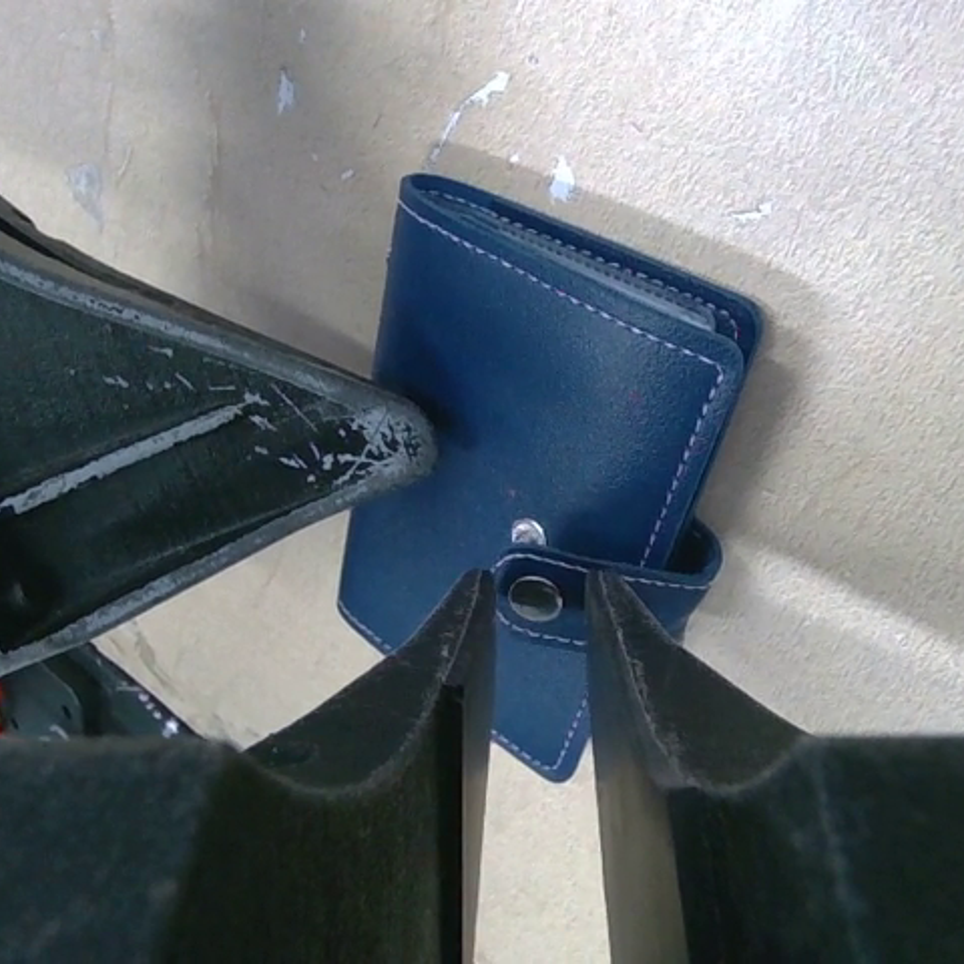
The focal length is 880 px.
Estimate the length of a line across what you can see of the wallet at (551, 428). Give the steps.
Real span ≈ 10.7 cm
Endpoints: (498, 741), (585, 232)
Span in the image = √((585 - 498)² + (741 - 232)²) = 516 px
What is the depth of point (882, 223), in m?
0.132
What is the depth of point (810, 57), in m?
0.129
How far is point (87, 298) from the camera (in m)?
0.129
